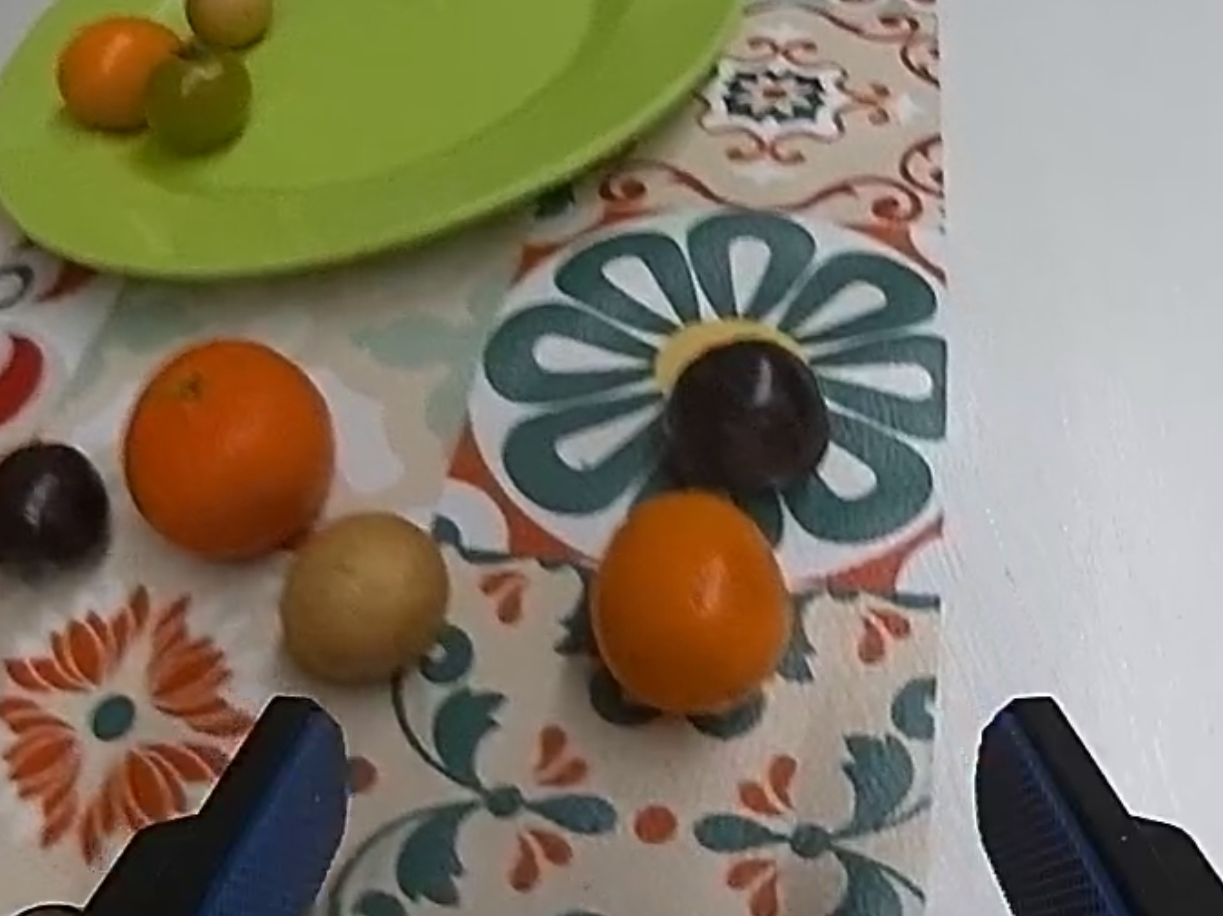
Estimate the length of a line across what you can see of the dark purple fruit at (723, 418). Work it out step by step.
Real span ~ 2.9 cm
Edge pixels: (663, 418), (828, 418)
Apparent span = 828 - 663 = 165 px
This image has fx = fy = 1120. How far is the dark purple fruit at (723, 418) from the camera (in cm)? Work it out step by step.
Depth = focal length * real span / apparent span = 1120 * 2.9 / 165 = 19.7 cm
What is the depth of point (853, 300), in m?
0.231
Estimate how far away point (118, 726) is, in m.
0.179
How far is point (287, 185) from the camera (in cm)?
25.8
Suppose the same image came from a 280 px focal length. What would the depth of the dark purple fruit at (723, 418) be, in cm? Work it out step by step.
Depth = focal length * real span / apparent span = 280 * 2.9 / 165 = 4.9 cm
